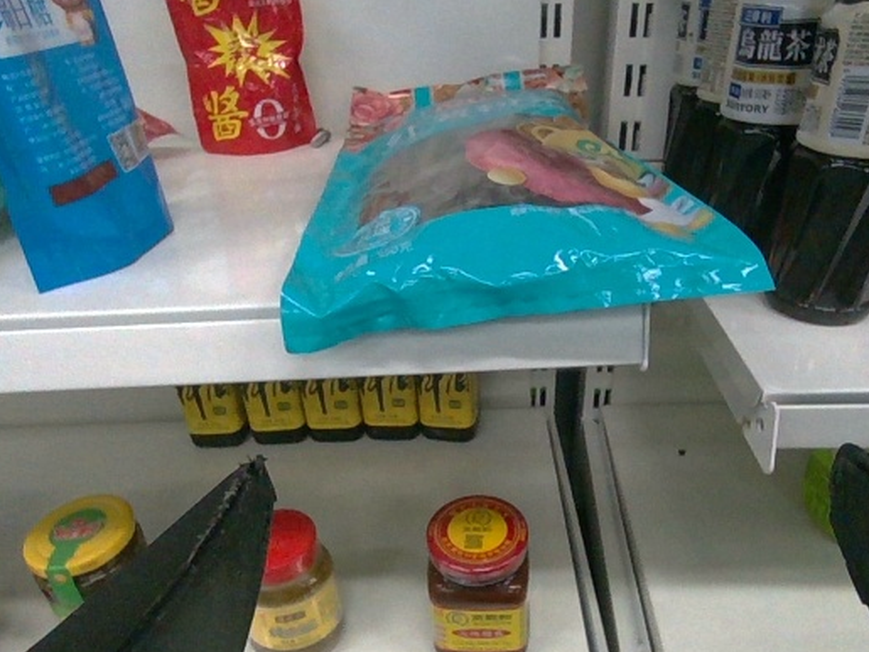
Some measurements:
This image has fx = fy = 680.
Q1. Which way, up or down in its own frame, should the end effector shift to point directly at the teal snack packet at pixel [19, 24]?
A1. up

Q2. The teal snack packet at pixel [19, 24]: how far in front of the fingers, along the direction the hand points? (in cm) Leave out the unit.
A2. 25.6

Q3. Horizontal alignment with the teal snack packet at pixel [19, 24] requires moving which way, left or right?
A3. left

